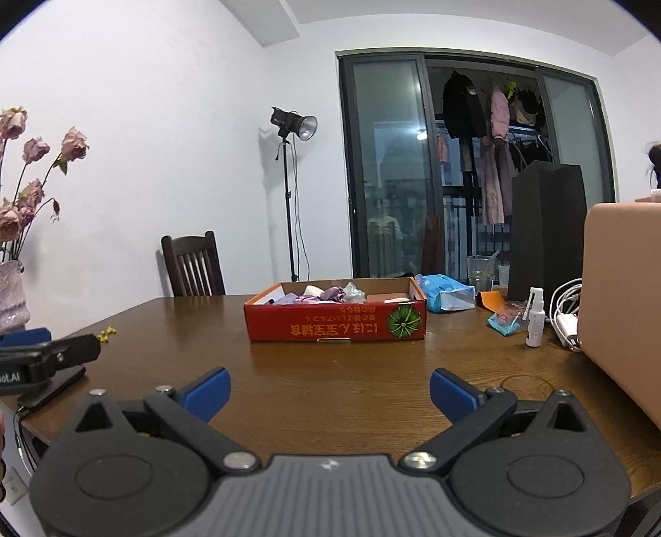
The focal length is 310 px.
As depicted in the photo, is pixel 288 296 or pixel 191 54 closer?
pixel 288 296

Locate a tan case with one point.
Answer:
(619,298)

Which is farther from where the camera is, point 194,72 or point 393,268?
point 393,268

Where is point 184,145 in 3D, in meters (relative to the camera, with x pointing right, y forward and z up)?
(-0.665, 1.147, 0.693)

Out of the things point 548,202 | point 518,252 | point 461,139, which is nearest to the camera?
point 548,202

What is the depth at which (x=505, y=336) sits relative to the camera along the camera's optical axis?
47.4 centimetres

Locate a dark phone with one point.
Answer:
(50,386)

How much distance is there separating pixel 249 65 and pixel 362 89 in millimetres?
855

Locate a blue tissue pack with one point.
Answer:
(445, 291)

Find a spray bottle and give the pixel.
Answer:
(534,317)

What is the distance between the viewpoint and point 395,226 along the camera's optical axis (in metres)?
2.19

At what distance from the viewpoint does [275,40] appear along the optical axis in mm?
1747

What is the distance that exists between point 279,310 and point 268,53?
7.814ft

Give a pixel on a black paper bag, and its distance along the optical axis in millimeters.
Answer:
(544, 231), 467 millimeters

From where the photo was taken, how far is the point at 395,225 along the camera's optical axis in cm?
219.3

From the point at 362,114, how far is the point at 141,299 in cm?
192.9

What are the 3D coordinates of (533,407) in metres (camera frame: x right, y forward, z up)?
(0.062, 0.076, -0.034)

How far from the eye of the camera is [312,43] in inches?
69.18

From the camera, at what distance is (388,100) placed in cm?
190.9

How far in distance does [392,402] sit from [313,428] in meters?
0.10

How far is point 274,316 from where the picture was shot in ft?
1.74

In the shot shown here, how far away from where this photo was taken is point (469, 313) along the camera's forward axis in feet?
2.03
